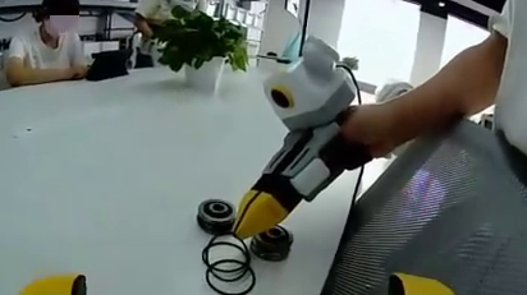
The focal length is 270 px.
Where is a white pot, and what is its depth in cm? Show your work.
Location: (204, 78)
Endpoints: (184, 66), (220, 77)
Apparent span = √((220 - 184)² + (77 - 66)²) = 38 px
Physical span ≈ 13.9 cm
Distance = focal length × physical span / apparent span = 270 × 13.9 / 38 = 98.8 cm
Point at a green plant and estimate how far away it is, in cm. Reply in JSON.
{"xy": [195, 37], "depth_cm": 85.1}
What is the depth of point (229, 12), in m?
3.80
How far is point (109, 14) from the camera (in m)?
2.46
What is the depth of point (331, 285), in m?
0.25
